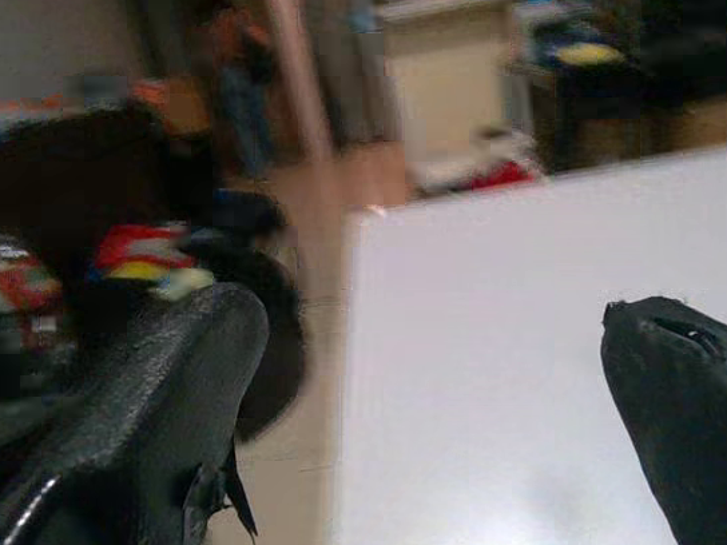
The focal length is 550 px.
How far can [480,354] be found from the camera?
0.427 meters

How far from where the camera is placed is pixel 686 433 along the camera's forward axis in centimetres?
7.4

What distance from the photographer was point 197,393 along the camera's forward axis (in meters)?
0.074

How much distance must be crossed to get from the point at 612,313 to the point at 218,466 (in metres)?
0.072

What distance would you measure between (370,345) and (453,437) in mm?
131

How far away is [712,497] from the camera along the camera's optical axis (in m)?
0.069

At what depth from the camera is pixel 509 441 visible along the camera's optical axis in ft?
1.124

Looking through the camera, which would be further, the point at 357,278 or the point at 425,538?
the point at 357,278

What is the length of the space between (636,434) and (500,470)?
10.13 inches

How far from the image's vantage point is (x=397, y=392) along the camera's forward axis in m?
0.408

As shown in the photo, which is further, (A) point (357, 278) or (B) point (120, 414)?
(A) point (357, 278)

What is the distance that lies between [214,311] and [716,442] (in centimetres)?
7.1

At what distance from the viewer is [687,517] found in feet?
0.244

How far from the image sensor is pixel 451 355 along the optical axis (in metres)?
0.433

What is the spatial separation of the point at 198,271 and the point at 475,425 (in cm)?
81.0

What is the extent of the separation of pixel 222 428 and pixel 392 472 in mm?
280

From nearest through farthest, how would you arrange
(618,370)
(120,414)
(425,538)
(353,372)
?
(120,414), (618,370), (425,538), (353,372)

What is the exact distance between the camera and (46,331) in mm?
1089

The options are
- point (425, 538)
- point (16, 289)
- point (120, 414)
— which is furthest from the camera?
point (16, 289)

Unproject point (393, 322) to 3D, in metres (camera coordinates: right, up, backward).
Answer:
(0.027, -0.045, -0.492)

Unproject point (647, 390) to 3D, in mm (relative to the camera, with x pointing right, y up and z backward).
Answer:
(44, -19, -83)

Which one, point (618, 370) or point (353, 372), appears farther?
point (353, 372)

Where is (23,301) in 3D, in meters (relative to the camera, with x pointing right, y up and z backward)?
(-0.673, -0.057, -1.105)
